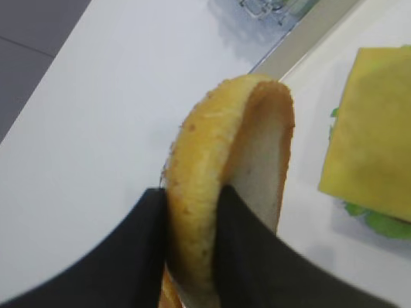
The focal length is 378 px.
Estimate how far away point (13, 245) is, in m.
0.588
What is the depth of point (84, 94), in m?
0.529
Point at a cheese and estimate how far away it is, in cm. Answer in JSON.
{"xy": [381, 135], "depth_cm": 20.7}
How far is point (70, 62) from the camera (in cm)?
56.7
